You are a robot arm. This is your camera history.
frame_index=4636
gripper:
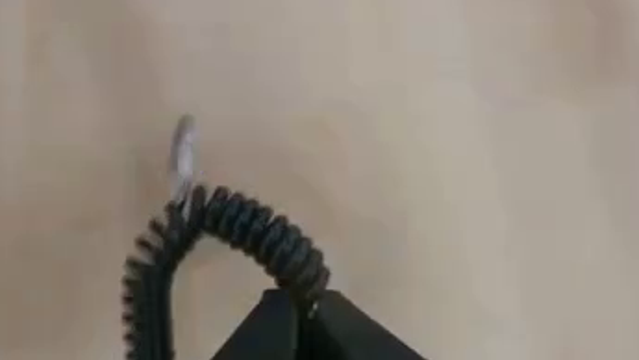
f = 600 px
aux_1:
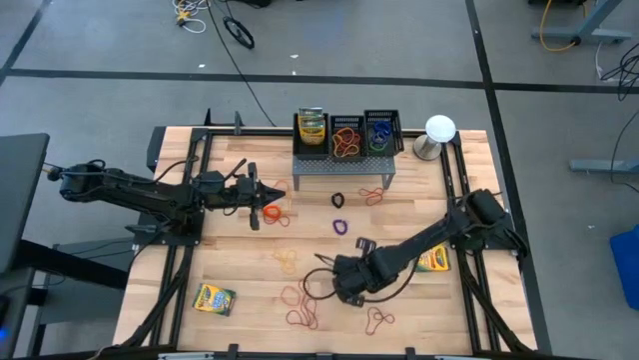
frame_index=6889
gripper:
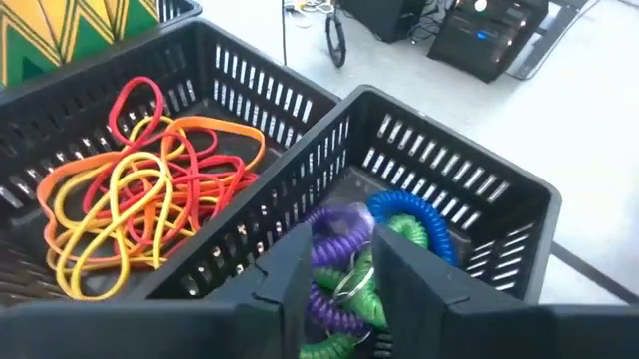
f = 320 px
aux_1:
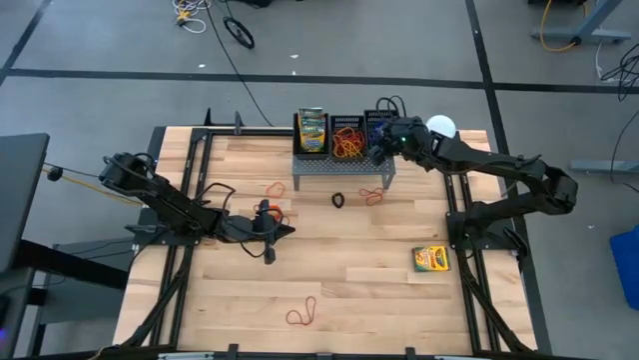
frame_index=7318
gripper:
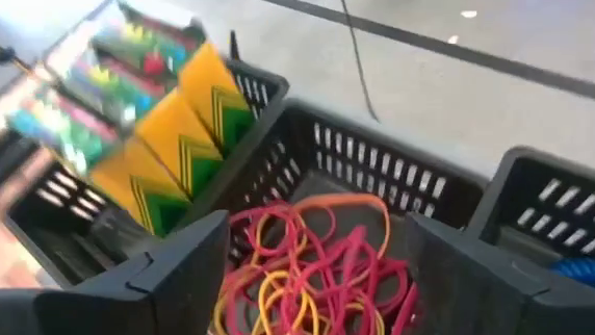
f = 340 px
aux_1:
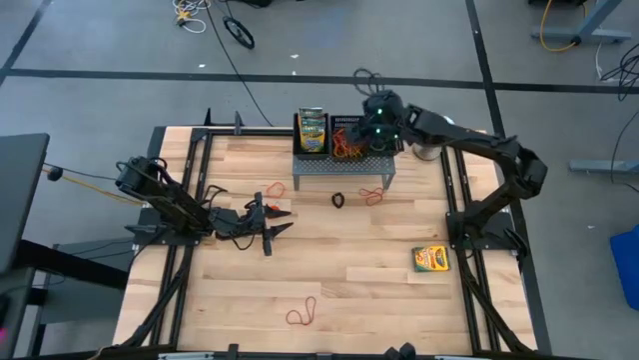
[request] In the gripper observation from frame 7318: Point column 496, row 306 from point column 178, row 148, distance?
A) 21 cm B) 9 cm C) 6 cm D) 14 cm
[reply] D)
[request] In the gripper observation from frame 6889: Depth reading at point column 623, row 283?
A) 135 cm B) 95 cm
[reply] A)
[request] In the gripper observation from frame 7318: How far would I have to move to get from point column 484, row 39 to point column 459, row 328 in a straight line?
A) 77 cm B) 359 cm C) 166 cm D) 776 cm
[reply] C)
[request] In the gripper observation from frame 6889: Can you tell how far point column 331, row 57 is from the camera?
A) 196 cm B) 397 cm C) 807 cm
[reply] A)
